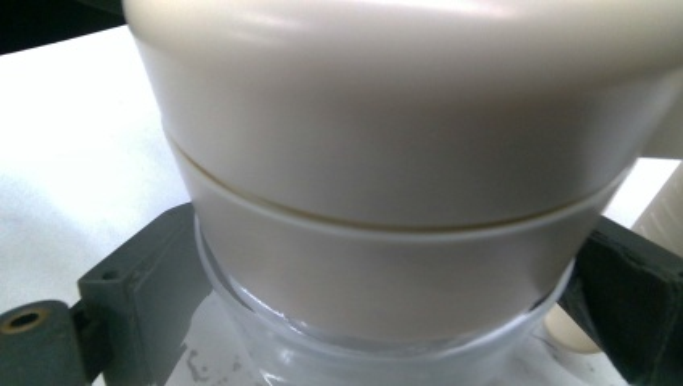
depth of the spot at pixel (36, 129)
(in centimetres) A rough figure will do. 23
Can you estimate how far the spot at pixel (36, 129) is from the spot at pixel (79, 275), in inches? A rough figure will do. 6
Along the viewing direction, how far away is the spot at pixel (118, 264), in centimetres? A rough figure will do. 6
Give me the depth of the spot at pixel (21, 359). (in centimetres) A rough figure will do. 5
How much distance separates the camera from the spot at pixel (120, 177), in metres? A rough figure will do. 0.19
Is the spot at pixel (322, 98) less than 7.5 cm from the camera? Yes
